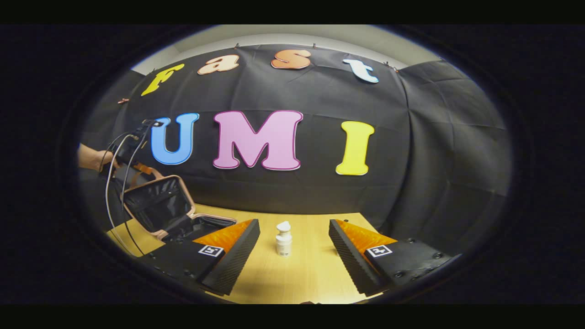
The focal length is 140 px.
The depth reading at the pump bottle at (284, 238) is 345 millimetres.
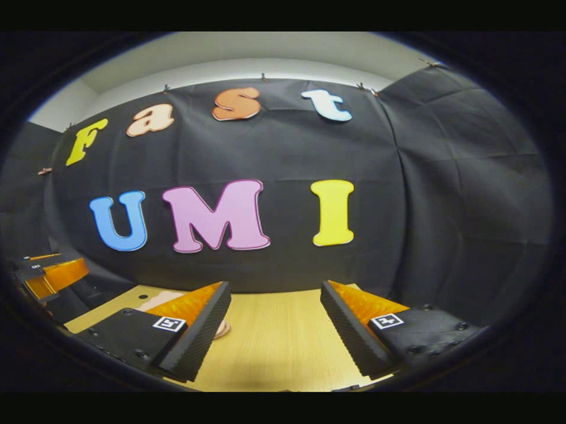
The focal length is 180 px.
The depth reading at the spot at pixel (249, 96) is 553 millimetres.
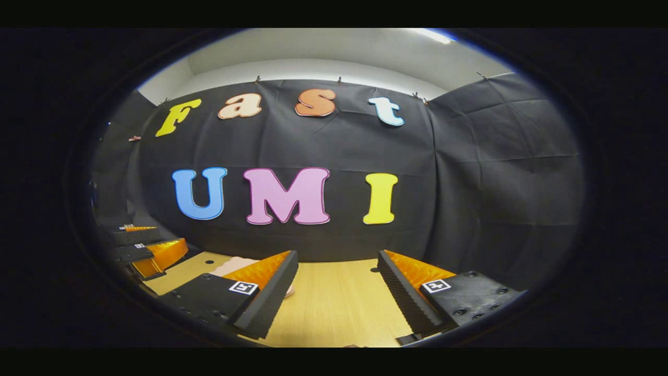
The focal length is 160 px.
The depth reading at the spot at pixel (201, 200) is 544 millimetres.
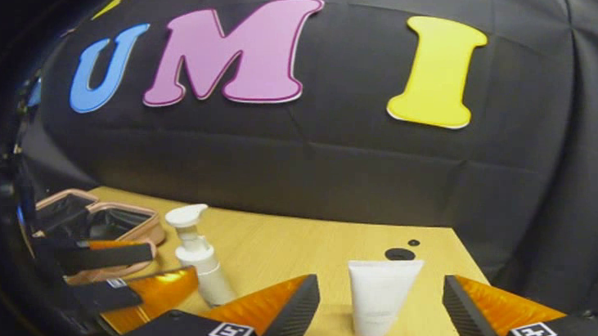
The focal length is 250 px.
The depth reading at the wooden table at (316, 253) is 417 millimetres.
